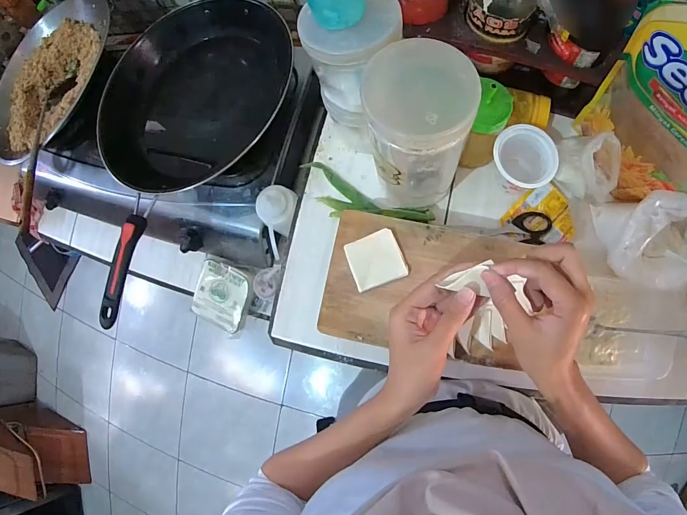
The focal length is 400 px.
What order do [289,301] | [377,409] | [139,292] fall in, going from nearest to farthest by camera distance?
[377,409]
[289,301]
[139,292]

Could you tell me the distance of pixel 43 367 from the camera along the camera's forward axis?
1.525 metres

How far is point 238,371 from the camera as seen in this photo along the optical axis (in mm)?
1398

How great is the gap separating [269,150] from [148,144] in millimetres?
215

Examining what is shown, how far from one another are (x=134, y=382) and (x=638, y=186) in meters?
1.759

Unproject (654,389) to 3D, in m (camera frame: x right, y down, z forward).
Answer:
(0.399, 0.187, 0.383)

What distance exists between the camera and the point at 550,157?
1.220 ft

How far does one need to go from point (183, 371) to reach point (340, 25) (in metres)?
1.462

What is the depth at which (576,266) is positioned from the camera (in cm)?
25.5

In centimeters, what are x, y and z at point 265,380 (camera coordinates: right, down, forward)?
(-28.8, 44.5, 137.3)

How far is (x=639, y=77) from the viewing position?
26.4 cm

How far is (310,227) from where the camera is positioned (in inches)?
19.04

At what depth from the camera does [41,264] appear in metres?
1.562

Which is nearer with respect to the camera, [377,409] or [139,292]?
[377,409]

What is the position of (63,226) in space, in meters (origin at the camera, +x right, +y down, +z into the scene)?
(-0.692, -0.059, 0.792)

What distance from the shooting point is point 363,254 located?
40.2cm

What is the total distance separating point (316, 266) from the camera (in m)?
0.479

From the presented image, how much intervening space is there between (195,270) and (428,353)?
1.793 ft

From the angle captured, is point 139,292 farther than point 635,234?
Yes

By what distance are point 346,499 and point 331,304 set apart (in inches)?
8.39

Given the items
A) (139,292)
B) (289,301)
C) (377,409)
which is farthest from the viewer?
(139,292)

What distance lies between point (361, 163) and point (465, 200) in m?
0.137
